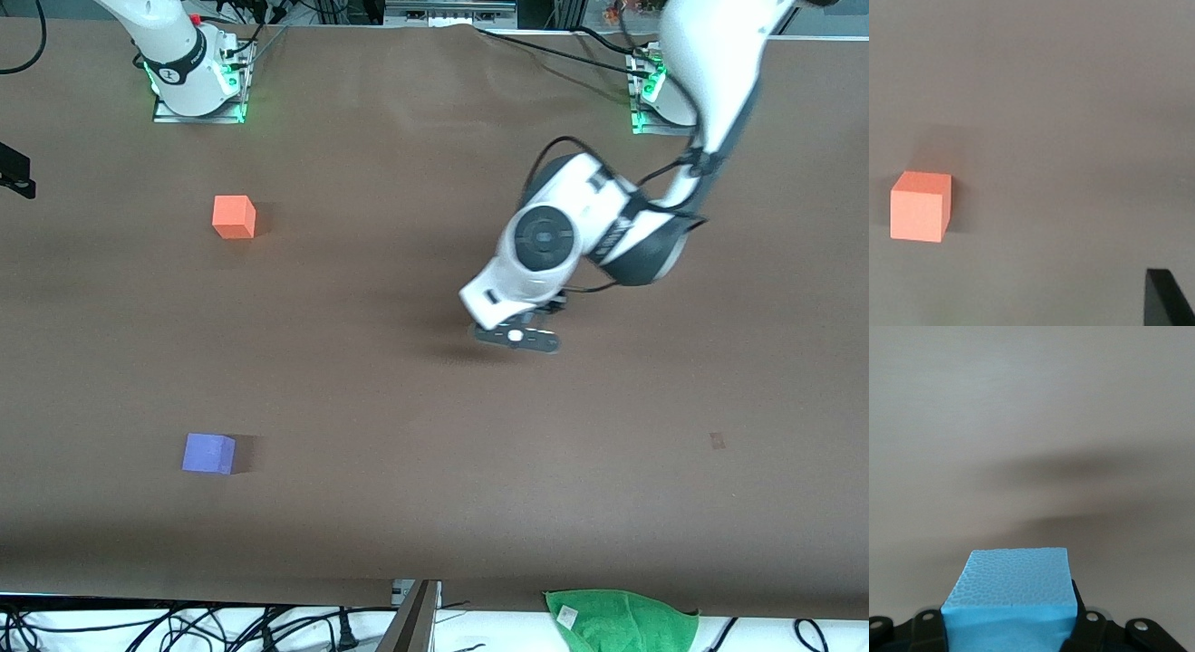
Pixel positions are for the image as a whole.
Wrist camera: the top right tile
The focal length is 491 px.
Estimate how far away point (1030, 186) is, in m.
0.628
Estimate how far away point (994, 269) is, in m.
0.661
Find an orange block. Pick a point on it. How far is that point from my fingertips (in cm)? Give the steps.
Where the fingertips would meet: at (1005, 277), depth ≈ 16.4 cm
Orange block: at (921, 207), depth ≈ 57.3 cm
Forward = object depth − fingertip depth = 57.3 − 16.4 = 40.9 cm
Right of the fingertips ≈ -12.6 cm
Down from the fingertips ≈ 6.8 cm
Distance = √(forward² + right² + down²) = √(40.9² + (-12.6)² + 6.8²) = 43.3 cm
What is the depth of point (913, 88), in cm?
59.5
